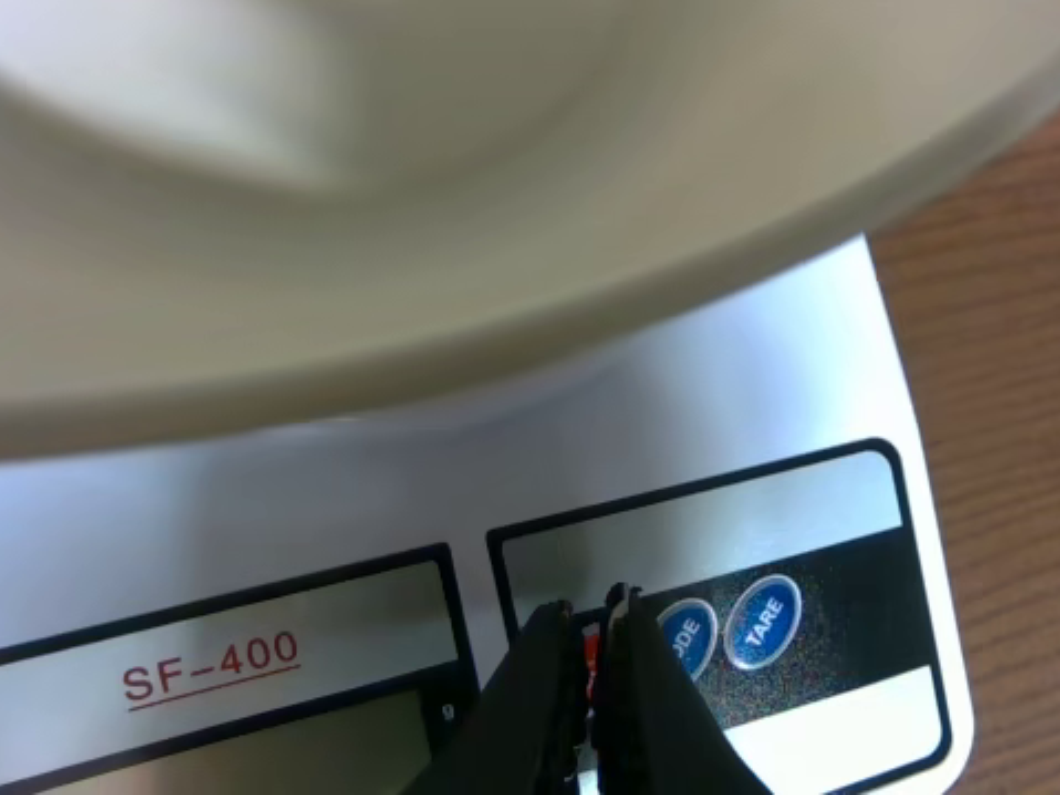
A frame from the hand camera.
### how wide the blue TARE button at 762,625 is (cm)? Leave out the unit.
1.5

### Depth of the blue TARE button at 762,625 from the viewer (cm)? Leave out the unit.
11.3

